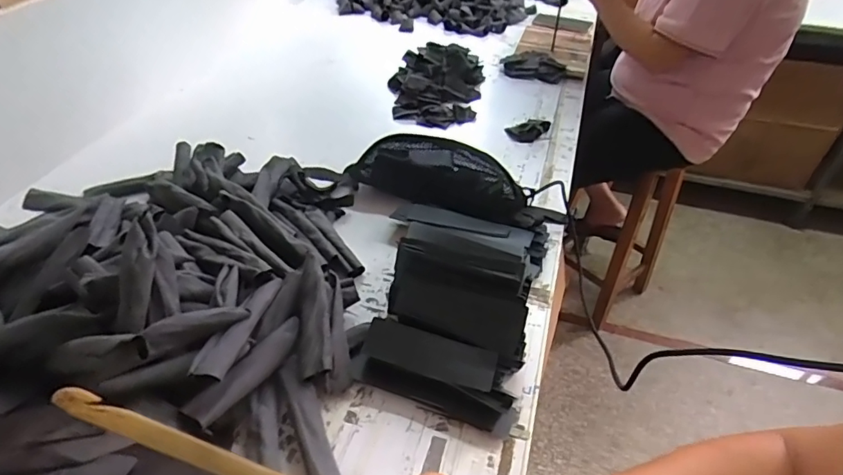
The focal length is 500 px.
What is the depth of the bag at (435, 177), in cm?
81.6
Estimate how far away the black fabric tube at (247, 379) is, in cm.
54.1
